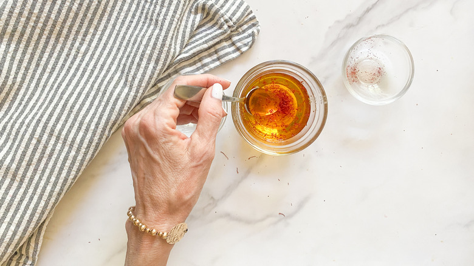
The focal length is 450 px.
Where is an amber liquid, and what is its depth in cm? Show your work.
Location: (284, 104)
Edges: (259, 138), (294, 78)
Span in pixels = sqrt((294 - 259)^2 + (138 - 78)^2) = 69 px
Real span ≈ 7.5 cm
Distance from the camera = focal length * real span / span in pixels = 450 * 7.5 / 69 = 48.9 cm
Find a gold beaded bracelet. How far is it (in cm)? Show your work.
Location: (165, 235)
Edges: (128, 218), (183, 236)
Span in pixels = sqrt((183 - 128)^2 + (236 - 218)^2) = 58 px
Real span ≈ 5.6 cm
Distance from the camera = focal length * real span / span in pixels = 450 * 5.6 / 58 = 43.4 cm
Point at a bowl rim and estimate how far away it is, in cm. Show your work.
Location: (320, 104)
Edges: (236, 85), (325, 124)
Span in pixels = sqrt((325 - 236)^2 + (124 - 85)^2) = 97 px
Real span ≈ 10.0 cm
Distance from the camera = focal length * real span / span in pixels = 450 * 10.0 / 97 = 46.4 cm
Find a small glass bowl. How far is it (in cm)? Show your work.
Location: (313, 101)
Edges: (272, 61), (294, 152)
Span in pixels = sqrt((294 - 272)^2 + (152 - 61)^2) = 94 px
Real span ≈ 9.9 cm
Distance from the camera = focal length * real span / span in pixels = 450 * 9.9 / 94 = 47.4 cm
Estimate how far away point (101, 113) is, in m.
0.463
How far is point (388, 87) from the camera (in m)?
0.508
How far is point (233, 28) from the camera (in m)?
0.492
